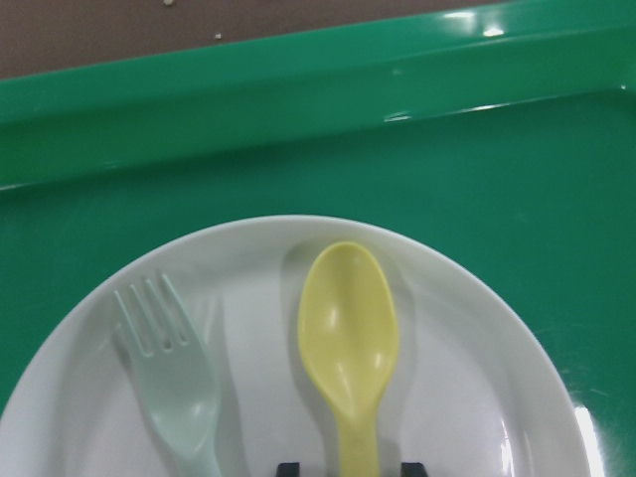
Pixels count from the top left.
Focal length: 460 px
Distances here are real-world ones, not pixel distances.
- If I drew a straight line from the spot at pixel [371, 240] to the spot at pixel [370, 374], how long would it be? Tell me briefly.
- Roughly 4.4 centimeters.
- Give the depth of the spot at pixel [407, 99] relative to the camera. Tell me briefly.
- About 16.7 centimeters.
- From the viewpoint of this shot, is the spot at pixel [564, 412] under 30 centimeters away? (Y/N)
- Y.
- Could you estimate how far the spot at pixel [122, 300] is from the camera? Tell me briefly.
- About 15.0 centimeters from the camera.
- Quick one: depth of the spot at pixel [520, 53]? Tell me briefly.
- 15.4 centimeters.
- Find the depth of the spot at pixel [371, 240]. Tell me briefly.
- 15.5 centimeters.
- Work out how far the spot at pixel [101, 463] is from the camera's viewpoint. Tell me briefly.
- Looks like 15.3 centimeters.
